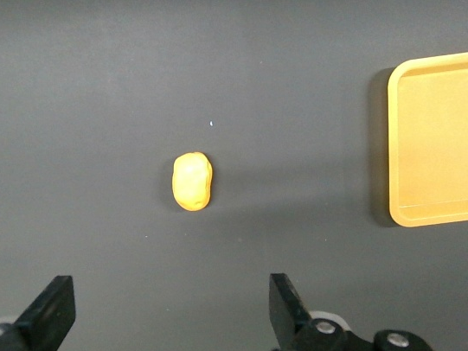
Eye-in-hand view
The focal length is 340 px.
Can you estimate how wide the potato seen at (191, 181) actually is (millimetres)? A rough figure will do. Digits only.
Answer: 62
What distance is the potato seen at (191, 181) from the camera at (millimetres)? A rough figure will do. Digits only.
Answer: 501
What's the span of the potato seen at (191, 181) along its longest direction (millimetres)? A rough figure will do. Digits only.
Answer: 91
